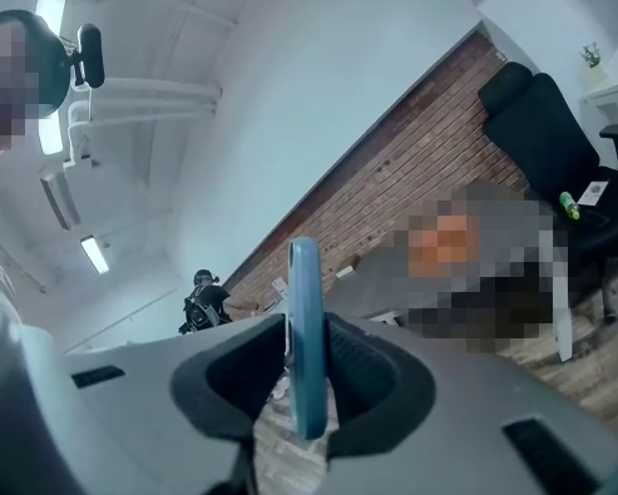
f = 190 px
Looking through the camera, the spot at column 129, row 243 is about 269.0 cm away.
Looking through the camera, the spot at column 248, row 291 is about 267.5 cm away.
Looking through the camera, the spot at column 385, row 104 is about 85.1 cm away.
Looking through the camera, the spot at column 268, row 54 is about 98.3 cm away.
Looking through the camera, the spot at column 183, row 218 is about 262.8 cm away.
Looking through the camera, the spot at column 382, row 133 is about 103.5 cm away.
